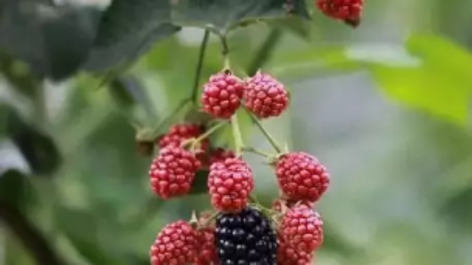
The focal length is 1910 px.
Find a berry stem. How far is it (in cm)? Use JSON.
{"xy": [199, 67], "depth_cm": 56.6}
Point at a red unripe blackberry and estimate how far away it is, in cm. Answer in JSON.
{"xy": [230, 185], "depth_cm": 51.4}
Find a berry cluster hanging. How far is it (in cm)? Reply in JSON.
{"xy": [233, 189], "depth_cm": 51.3}
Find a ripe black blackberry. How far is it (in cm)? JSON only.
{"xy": [246, 247], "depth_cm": 51.6}
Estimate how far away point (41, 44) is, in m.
0.648
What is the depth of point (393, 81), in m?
0.776
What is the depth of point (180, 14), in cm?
56.3
